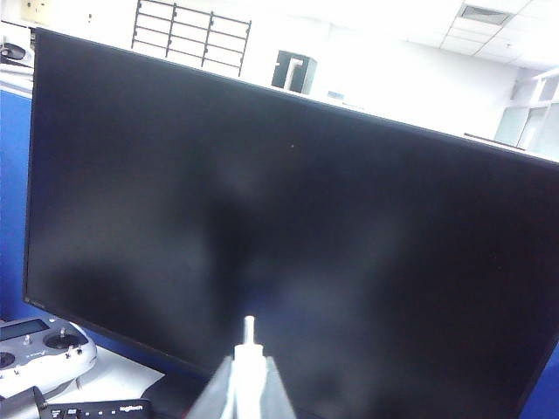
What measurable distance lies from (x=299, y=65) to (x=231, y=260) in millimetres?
4424

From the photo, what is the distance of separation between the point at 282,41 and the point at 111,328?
494.7 centimetres

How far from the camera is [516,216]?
360mm

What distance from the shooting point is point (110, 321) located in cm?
52.2

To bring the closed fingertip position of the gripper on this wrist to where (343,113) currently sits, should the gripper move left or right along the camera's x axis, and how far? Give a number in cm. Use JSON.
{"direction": "right", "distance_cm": 6.5}

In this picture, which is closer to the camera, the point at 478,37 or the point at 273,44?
the point at 478,37

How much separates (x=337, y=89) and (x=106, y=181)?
4.78 metres

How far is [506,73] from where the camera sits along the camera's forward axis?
450.5 cm

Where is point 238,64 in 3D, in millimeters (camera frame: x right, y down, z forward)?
(-576, -1817, 5017)

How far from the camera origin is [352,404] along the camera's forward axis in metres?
0.46

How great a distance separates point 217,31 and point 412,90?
2495 millimetres

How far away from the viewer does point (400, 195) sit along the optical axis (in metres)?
0.38

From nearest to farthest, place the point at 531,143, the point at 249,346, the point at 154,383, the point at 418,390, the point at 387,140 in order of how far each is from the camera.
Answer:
the point at 249,346, the point at 387,140, the point at 418,390, the point at 154,383, the point at 531,143

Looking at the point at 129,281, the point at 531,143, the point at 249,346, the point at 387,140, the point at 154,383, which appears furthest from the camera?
the point at 531,143

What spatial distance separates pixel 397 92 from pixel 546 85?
60.62 inches

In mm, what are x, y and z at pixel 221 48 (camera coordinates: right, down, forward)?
(-792, -2004, 4997)

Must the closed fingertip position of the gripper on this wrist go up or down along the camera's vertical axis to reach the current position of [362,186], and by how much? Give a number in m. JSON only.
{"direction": "up", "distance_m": 0.059}

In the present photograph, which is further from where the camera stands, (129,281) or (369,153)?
(129,281)

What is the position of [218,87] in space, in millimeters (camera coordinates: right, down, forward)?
(-66, -122, 401)

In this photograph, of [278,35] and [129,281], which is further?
[278,35]

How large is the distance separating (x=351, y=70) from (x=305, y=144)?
15.793ft

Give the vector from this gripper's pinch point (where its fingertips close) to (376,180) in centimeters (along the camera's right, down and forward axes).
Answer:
(9.8, -6.4, 28.7)

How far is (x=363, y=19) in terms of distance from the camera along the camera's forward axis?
183.76 inches

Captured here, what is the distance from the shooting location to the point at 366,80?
4.85 m

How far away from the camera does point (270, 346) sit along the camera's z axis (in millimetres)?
465

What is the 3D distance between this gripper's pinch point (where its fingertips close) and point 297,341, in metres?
0.38

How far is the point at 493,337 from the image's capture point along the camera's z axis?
0.39 meters
